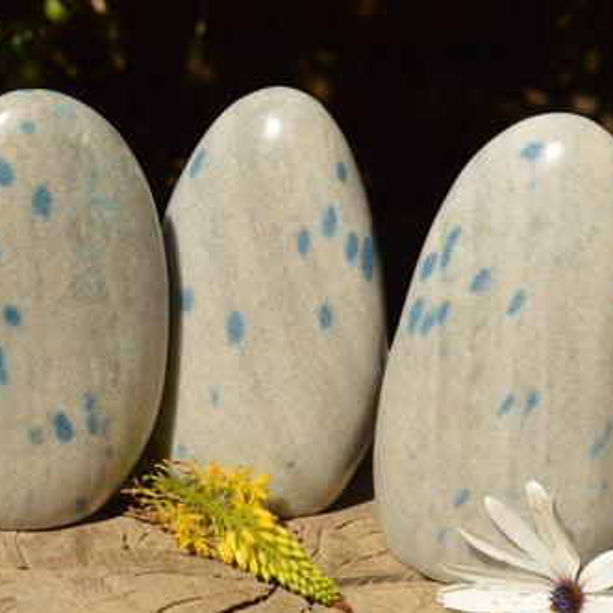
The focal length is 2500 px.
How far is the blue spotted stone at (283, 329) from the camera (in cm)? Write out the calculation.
Opposite edges: (305, 91), (280, 516)
True span ≈ 12.3 cm
Span in the image = √((305 − 280)² + (516 − 91)²) = 426 px
Depth = focal length × true span / span in the image = 2500 × 12.3 / 426 = 72.2 cm
